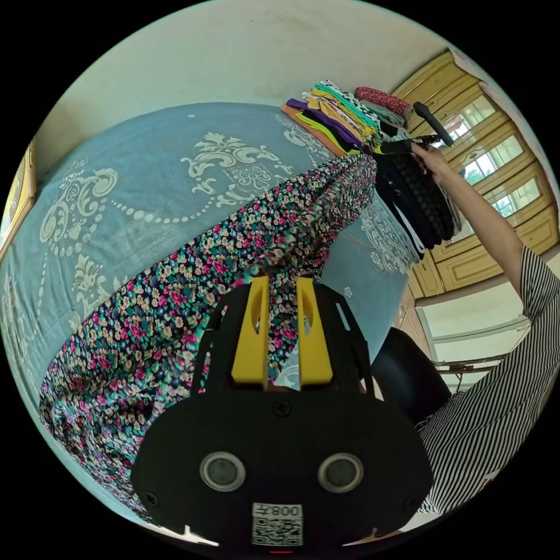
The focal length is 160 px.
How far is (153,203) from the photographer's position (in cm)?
22.7

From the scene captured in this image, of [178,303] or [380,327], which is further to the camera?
[380,327]

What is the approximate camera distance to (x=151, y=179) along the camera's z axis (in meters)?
0.231

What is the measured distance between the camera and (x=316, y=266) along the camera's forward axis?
11.74 inches

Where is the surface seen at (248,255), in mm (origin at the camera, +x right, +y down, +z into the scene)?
(-61, -50, 281)

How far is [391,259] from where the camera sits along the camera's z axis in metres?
0.480

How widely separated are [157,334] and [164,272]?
0.092 m

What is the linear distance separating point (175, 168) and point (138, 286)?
10.59 inches

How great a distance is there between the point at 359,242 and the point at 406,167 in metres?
0.419

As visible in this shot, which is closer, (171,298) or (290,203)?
(171,298)

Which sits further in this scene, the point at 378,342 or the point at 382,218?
the point at 382,218

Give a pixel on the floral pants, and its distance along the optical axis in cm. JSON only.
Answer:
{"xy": [175, 326], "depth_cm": 20.1}

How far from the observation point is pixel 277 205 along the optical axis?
1.073ft

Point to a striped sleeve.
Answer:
(496, 402)

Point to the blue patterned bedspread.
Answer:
(134, 175)

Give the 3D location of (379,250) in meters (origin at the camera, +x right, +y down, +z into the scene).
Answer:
(0.303, -0.106, 0.461)

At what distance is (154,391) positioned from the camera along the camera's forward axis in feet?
0.483

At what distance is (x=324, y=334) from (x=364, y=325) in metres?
0.330

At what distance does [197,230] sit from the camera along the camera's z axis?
0.256 metres

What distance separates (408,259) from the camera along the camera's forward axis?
54.8 centimetres
